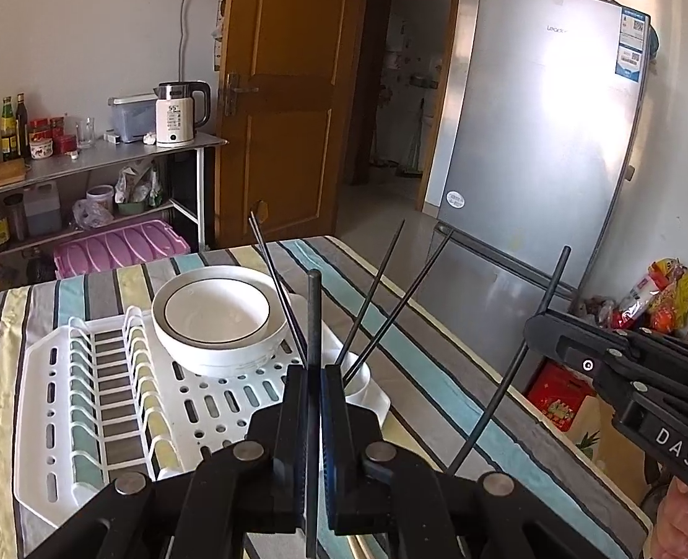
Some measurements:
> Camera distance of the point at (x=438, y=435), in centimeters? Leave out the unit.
38.8
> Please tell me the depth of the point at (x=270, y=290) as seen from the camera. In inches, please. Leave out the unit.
17.4
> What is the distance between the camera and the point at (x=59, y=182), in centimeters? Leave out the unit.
122.5
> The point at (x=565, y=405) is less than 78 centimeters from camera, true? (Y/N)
N
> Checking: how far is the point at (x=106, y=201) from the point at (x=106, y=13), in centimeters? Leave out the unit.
83.4
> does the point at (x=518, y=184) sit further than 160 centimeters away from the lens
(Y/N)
N
